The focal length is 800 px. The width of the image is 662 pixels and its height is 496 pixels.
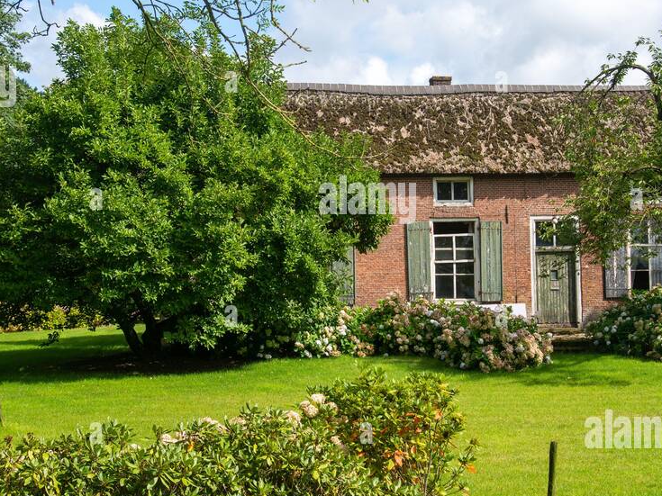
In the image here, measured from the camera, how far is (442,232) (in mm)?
21476

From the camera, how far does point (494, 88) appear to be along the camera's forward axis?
2324 cm

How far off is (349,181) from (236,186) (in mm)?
2816

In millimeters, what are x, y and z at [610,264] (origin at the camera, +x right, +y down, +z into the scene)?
(7444, 432, 21123)

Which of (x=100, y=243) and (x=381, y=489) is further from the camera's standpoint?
(x=100, y=243)

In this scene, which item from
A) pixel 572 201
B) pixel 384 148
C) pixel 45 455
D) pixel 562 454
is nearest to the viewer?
pixel 45 455

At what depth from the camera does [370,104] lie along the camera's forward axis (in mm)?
22597

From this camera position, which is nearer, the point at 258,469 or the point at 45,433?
the point at 258,469

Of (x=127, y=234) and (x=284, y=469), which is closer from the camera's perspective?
(x=284, y=469)

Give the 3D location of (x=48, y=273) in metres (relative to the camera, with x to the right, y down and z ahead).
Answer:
(-5.04, 0.45, 14.63)

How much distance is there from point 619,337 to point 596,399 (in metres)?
5.68

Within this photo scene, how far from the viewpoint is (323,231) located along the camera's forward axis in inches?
605

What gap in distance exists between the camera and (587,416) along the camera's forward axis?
1113 centimetres

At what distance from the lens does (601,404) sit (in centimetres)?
1195

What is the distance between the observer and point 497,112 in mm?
22605

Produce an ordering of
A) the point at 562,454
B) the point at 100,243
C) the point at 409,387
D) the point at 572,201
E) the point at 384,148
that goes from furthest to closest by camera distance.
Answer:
the point at 384,148 → the point at 572,201 → the point at 100,243 → the point at 562,454 → the point at 409,387

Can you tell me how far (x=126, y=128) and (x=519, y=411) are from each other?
8.56 meters

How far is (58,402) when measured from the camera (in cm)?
1254

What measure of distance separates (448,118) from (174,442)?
707 inches

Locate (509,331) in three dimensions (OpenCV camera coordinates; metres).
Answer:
(3.61, 1.69, 16.15)

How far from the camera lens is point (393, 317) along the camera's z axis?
1778cm

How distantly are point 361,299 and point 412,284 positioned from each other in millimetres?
1408

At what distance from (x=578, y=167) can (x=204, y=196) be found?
7.64 metres
